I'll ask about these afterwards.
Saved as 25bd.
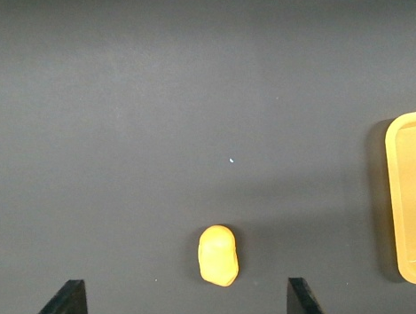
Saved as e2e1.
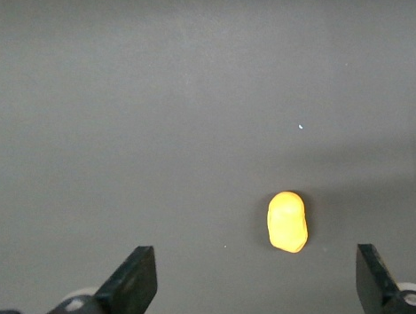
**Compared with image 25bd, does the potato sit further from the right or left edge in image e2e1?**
left

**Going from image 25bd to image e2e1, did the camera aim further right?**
no

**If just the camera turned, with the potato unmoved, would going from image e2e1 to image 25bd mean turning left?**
no

